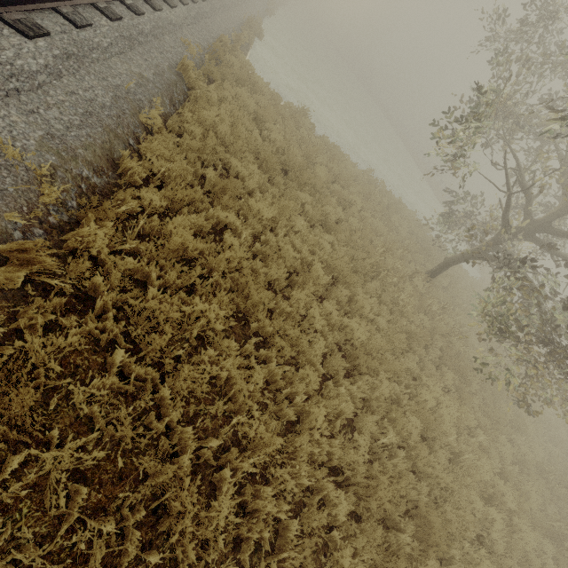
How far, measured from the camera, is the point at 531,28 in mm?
10578

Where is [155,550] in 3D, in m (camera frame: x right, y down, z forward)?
(-1.23, 2.55, 2.72)

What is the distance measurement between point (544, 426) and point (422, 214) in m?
16.3

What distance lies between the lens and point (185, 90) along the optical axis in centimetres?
759

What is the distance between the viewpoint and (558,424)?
12344 millimetres

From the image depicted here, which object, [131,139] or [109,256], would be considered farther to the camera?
[131,139]

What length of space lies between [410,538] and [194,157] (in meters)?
7.86

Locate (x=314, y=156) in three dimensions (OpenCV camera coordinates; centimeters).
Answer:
(120, -498, 1111)

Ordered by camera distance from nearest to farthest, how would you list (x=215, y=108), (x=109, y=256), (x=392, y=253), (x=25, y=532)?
1. (x=25, y=532)
2. (x=109, y=256)
3. (x=215, y=108)
4. (x=392, y=253)

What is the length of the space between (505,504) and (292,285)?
22.5ft

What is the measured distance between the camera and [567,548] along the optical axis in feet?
23.1

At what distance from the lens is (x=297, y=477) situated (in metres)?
3.87

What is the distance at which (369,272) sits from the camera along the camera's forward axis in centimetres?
848

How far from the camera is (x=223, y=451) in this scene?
3682mm

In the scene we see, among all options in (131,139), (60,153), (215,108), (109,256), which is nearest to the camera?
(109,256)

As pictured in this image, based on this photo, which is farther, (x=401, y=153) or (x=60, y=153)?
(x=401, y=153)

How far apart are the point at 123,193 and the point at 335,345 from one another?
4.74 metres

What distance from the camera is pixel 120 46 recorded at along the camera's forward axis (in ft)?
20.2

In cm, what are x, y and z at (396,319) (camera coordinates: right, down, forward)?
(328, 105, 829)

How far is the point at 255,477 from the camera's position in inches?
148

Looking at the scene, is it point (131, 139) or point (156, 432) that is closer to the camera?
point (156, 432)

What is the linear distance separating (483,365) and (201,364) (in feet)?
25.8

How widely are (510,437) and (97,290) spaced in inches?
484
